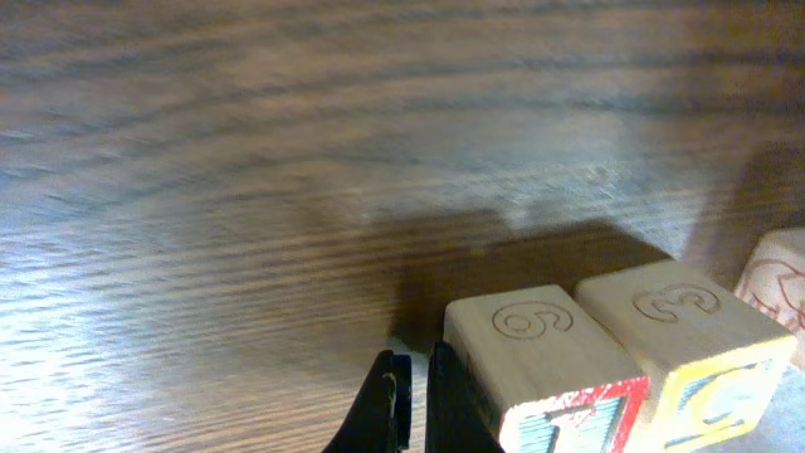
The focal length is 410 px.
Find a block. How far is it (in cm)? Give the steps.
Pixel: (560, 379)
Edges: (468, 369), (639, 369)
Apparent span = 639 − 468 = 171 px
Actual span ≈ 3.2 cm
Distance from the camera = focal length × actual span / apparent span = 410 × 3.2 / 171 = 7.7 cm
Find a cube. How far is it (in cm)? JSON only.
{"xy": [770, 288], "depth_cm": 10.6}
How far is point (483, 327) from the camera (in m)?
0.085
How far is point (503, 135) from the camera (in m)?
0.079
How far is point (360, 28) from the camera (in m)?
0.065
